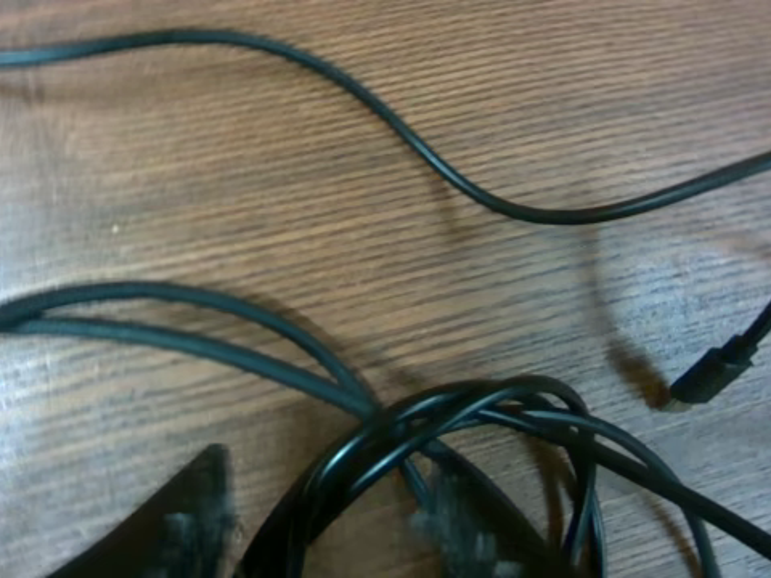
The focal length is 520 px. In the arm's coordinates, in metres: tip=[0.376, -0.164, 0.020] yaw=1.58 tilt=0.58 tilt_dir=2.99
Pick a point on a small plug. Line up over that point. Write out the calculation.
Small plug: at (725, 362)
Spot straight below the gripper: (324, 453)
Gap right in the picture ≈ 0.099 m
Gap up in the picture ≈ 0.021 m
Picture right, in the arm's axes = (cos(yaw), sin(yaw)) = (cos(1.58), sin(1.58)) = (-0.009, 1.000)
Picture up, in the arm's axes = (-sin(yaw), cos(yaw)) = (-1.000, -0.009)
Move = gap right * picture right + gap up * picture up = 0.099 * (-0.009, 1.000) + 0.021 * (-1.000, -0.009) = (-0.022, 0.099) m
Target = tip + move = (0.376, -0.164) + (-0.022, 0.099) = (0.354, -0.065) m
Distance to move = sqrt((-0.022)^2 + 0.099^2) = 0.101 m
Lined up to begin with (within 0.02 m)? 0.101 >= 0.02, so no
